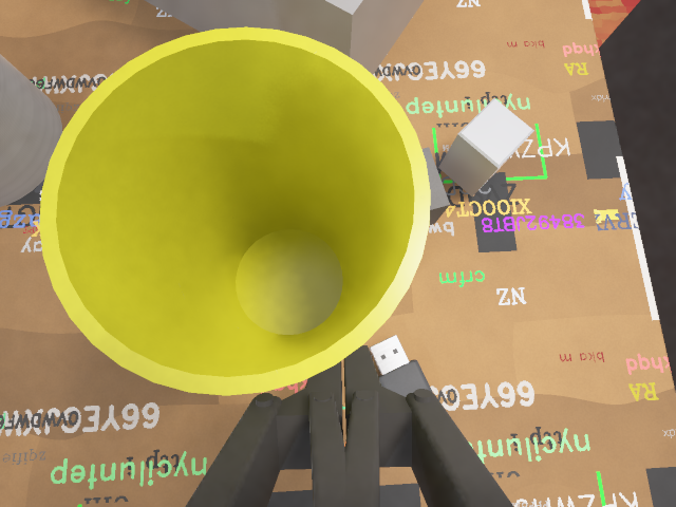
In the gripper's forward direction, the gap from the tips to the plug measures seventeen millimetres.
Lining the jaws up with the plug requires a translation of twenty-two millimetres right and nine millimetres down.
Before approaching the block at (484, 147), the arm must first move fifty-four millimetres right and seventy-seven millimetres up.
To grasp the cup at (235, 211), the jaws have to slide left.
Along the gripper's pointing direction, the cup at (235, 211) lies ahead of the fingertips by twelve millimetres.
In the left-right direction, the surface at (83, 397) is displaced from the claw by one hundred three millimetres left.
The vertical component of the cup at (235, 211)'s offset from the gripper axis, in the wrist image, is fifty-four millimetres up.
